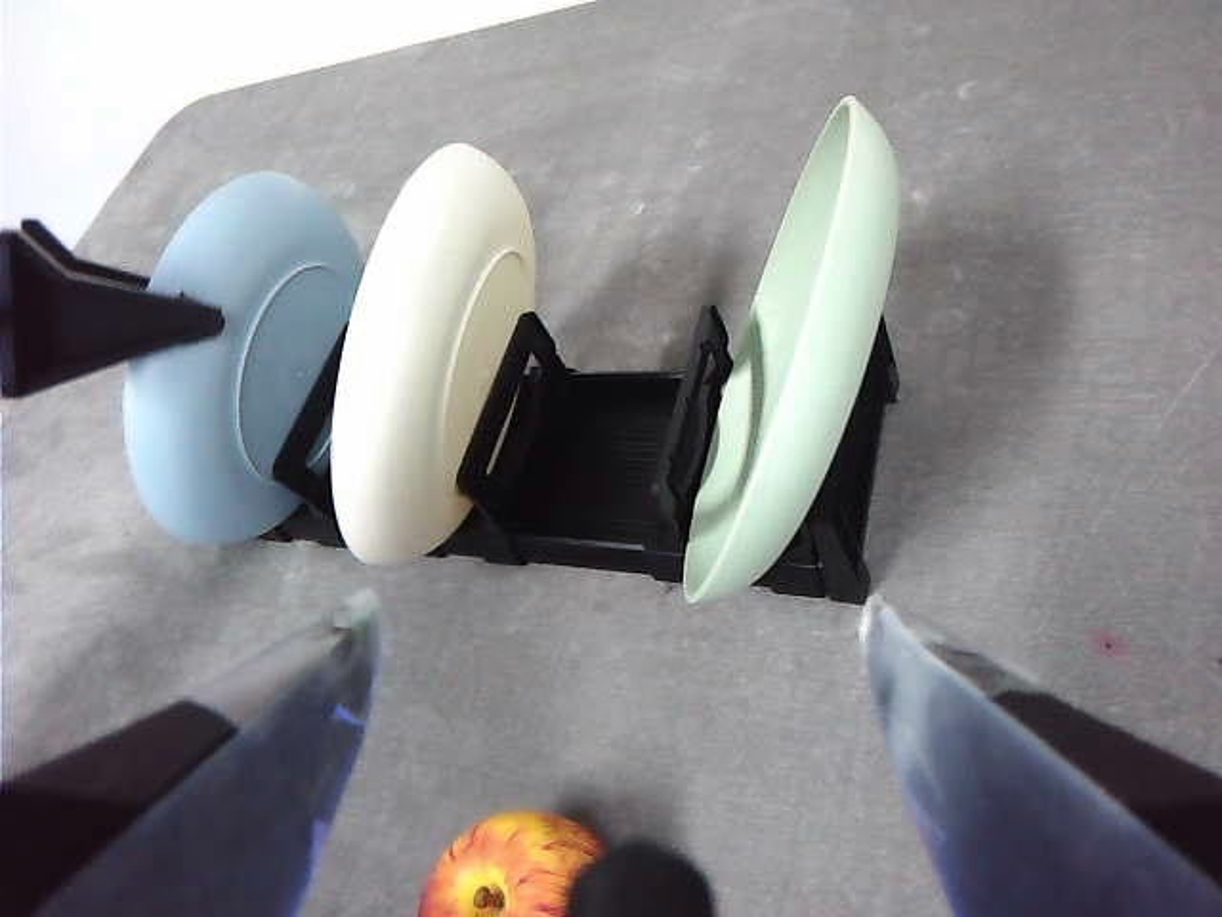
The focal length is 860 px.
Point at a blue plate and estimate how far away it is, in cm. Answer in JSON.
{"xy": [230, 381], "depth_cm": 40.2}
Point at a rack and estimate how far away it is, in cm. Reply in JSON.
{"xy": [613, 461], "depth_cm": 46.5}
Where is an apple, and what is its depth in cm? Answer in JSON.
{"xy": [506, 872], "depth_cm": 30.5}
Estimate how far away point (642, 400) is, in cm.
47.8
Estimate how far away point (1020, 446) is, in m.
0.38
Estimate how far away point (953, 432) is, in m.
0.40
